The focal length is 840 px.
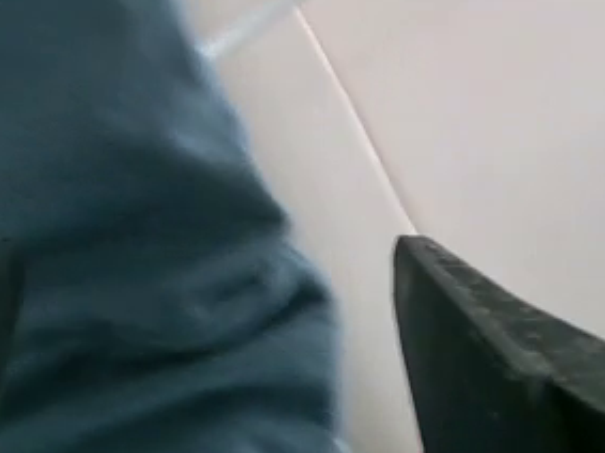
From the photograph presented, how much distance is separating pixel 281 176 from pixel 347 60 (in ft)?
0.48

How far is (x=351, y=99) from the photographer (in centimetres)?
89.4

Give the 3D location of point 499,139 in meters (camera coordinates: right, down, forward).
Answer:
(0.190, -0.086, 0.829)

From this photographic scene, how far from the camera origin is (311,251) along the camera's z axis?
3.010 ft

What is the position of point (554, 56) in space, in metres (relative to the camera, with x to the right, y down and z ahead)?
(0.239, -0.163, 0.805)

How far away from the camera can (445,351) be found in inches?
4.76

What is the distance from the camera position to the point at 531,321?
0.10 metres

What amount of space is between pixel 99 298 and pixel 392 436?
76.5 cm

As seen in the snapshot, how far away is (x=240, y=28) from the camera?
789 millimetres

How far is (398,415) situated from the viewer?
2.890 feet

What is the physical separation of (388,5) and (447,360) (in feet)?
2.62

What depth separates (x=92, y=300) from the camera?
157 mm

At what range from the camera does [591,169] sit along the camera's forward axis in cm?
79.5

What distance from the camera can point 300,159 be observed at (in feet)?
3.02

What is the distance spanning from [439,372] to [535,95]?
733mm

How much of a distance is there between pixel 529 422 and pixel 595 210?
2.456ft

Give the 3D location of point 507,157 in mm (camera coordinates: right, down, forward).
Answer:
(198, -69, 827)
